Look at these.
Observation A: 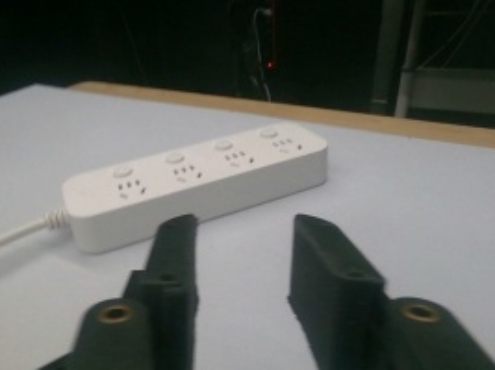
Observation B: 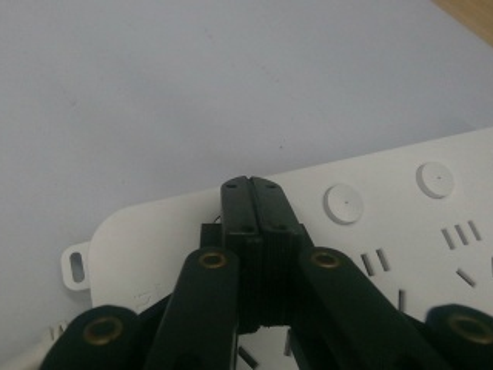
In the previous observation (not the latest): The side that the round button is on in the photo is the left.
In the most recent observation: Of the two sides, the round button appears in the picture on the right.
